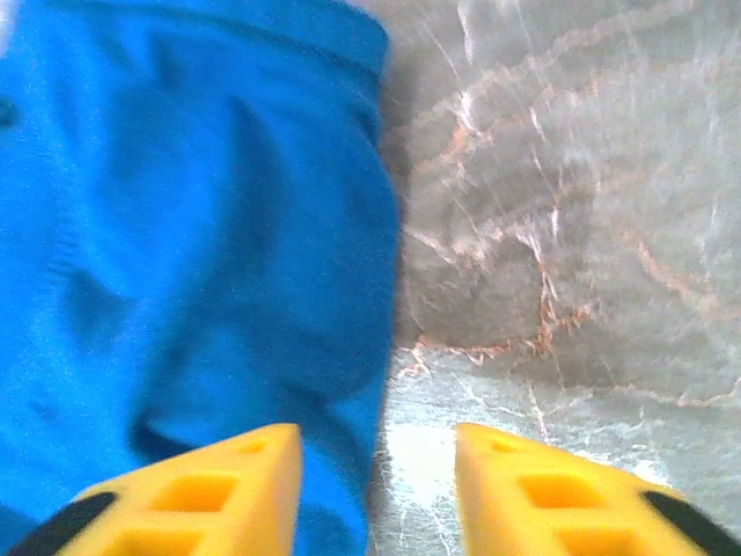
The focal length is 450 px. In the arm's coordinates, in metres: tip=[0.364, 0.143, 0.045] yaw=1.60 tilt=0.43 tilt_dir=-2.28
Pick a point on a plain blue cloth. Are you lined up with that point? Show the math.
Plain blue cloth: at (199, 226)
Going straight down, the gripper lands at: (407, 395)
Error right in the picture ≈ -0.046 m
Error up in the picture ≈ 0.044 m
Picture right, in the arm's axes = (cos(yaw), sin(yaw)) = (cos(1.60), sin(1.60)) = (-0.029, 1.000)
Picture up, in the arm's axes = (-sin(yaw), cos(yaw)) = (-1.000, -0.029)
Move = error right × picture right + error up × picture up = -0.046 × (-0.029, 1.000) + 0.044 × (-1.000, -0.029) = (-0.043, -0.047) m
Goal = tip + move = (0.364, 0.143) + (-0.043, -0.047) = (0.321, 0.096) m
Length of the move = √((-0.043)² + (-0.047)²) = 0.064 m
Lined up (within 0.02 m)? 0.064 ≥ 0.02, so no
